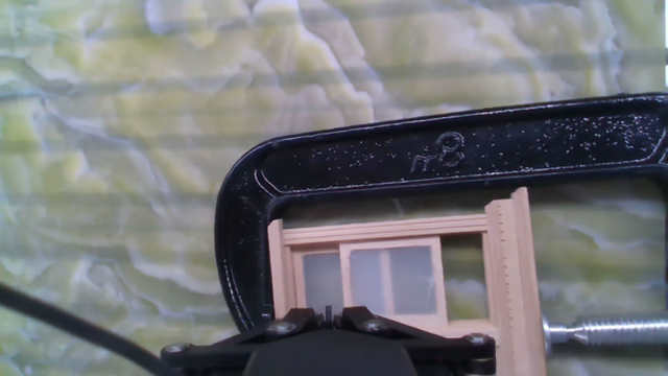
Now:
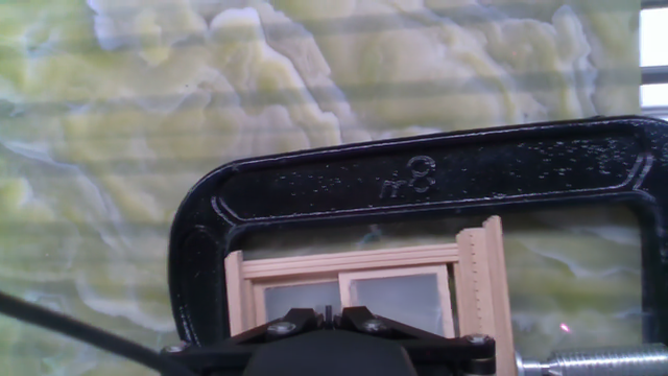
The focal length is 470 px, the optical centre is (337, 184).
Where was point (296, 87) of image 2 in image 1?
[332, 68]
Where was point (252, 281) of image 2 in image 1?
[291, 248]
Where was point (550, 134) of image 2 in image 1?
[576, 110]
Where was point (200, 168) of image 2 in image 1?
[243, 144]
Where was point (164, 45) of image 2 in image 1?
[210, 29]
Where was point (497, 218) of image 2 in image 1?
[524, 190]
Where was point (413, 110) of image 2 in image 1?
[444, 89]
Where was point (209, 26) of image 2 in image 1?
[251, 11]
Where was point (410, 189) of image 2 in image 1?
[440, 163]
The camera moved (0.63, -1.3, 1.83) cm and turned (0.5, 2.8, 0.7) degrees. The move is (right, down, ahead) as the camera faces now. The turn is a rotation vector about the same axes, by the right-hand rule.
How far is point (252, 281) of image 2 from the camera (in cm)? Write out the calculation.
Same point in image 1: (291, 248)
Lens distortion: small
With the camera's turn undone = (291, 248) rotated by (-0.5, -2.8, -0.7) degrees = (268, 253)
Parallax in y = 253 − 281 = -28 px
Pixels from centre = 253 − 184 = 69 px
Depth = (focal length × move down − pixels from centre × move ahead) / parallax = (470 × (-1.3) − 69 × 1.83) / (-28) = (-611 − 126.27) / (-28) = -737.27 / (-28) = 26.3 cm
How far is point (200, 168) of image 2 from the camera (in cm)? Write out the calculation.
Same point in image 1: (243, 144)
Lens distortion: small
With the camera's turn undone = (243, 144) rotated by (-0.5, -2.8, -0.7) degrees = (218, 149)
Parallax in y = 149 − 168 = -19 px
Pixels from centre = 149 − 184 = -35 px
Depth = (focal length × move down − pixels from centre × move ahead) / parallax = (470 × (-1.3) − (-35) × 1.83) / (-19) = (-611 − (-64.05)) / (-19) = -546.95 / (-19) = 28.8 cm
